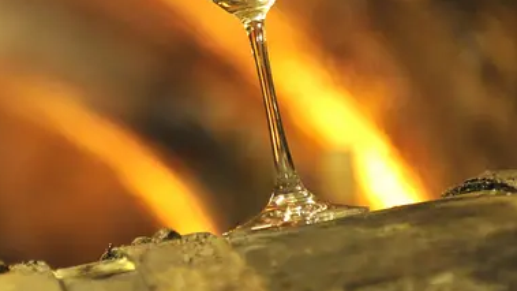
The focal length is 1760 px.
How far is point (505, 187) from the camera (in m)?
0.702
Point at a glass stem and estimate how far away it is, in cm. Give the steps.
Pixel: (274, 119)
Edge pixels: (253, 21), (292, 200)
Span in pixels = √((292 - 253)² + (200 - 21)²) = 183 px
Real span ≈ 8.4 cm
Depth = focal length × real span / span in pixels = 1760 × 8.4 / 183 = 80.8 cm
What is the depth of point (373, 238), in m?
0.671
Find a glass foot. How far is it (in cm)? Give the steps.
Pixel: (295, 213)
Edge pixels: (224, 234), (366, 206)
Span in pixels = √((366 - 224)² + (234 - 206)²) = 145 px
Real span ≈ 6.3 cm
Depth = focal length × real span / span in pixels = 1760 × 6.3 / 145 = 76.5 cm
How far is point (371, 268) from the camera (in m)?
0.653
